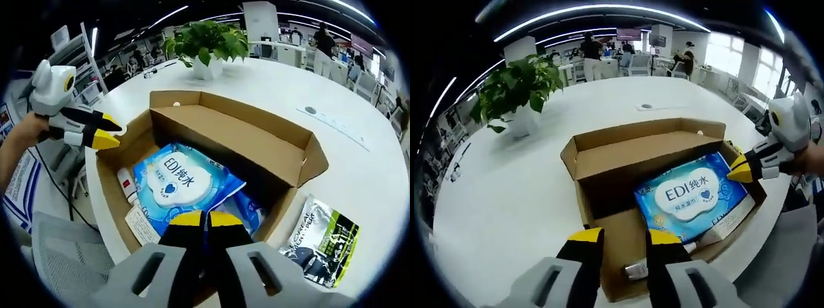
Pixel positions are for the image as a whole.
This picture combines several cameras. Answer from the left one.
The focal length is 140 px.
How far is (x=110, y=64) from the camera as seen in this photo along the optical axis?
146.25 inches

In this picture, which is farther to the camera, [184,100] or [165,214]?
[184,100]

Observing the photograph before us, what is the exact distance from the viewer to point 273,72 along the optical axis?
53.3 centimetres

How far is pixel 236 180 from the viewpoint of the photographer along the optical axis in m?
0.132

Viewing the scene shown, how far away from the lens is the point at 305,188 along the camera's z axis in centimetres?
17.7

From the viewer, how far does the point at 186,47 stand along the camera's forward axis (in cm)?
41.2

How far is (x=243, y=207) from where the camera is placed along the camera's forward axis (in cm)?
14.3

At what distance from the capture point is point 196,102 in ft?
1.160

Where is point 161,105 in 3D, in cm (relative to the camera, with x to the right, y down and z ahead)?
(-9.9, -10.4, 28.3)

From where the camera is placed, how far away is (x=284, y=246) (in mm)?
130

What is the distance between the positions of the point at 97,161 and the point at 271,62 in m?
0.994

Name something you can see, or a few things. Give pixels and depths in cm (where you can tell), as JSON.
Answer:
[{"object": "worktop", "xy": [359, 160]}, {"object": "wipes pack", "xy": [183, 183], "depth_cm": 15.4}]

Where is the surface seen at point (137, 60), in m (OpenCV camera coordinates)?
(-2.856, -3.836, 4.165)

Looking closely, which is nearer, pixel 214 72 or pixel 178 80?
pixel 214 72

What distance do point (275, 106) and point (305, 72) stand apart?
1.807 ft

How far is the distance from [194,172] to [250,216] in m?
0.084

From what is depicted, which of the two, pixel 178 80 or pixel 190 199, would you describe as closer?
pixel 190 199

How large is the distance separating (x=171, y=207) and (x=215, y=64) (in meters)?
0.585
